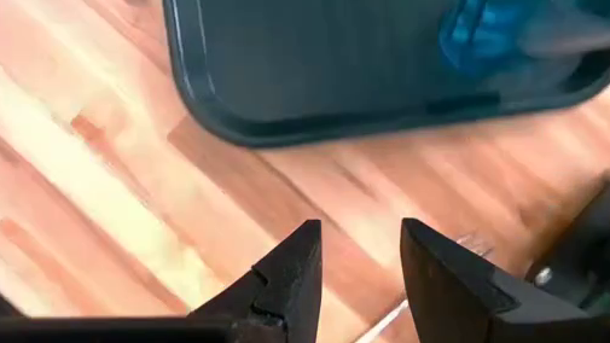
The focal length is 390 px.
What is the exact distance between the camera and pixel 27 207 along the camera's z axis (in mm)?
342

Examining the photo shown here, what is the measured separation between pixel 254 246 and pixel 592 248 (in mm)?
268

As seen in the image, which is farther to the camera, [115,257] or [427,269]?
[115,257]

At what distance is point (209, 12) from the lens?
0.322m

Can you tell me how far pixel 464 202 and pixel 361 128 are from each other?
10.6 cm

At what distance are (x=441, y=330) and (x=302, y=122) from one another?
0.256 m

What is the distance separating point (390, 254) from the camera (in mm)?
324

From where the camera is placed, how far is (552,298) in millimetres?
62

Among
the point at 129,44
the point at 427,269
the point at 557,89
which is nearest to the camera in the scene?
the point at 427,269

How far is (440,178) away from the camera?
1.046 feet

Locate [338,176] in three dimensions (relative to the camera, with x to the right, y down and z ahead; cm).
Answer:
(2.9, 0.4, 32.4)

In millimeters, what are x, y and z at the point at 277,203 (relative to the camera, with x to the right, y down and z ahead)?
(-22, 26, 329)

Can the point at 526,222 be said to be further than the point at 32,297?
No

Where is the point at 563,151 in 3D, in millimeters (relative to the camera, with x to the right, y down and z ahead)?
(214, -16, 310)

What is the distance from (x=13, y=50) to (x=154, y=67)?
11.7cm

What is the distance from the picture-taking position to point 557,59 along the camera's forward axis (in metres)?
0.307

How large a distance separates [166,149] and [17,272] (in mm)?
165

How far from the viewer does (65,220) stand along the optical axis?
34.1 centimetres

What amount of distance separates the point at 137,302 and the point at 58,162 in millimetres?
135

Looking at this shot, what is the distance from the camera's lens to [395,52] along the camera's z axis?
31.6 cm

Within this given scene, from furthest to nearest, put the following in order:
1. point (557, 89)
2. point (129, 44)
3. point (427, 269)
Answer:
point (129, 44)
point (557, 89)
point (427, 269)

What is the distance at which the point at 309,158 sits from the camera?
1.066 ft

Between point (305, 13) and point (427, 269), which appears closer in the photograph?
point (427, 269)
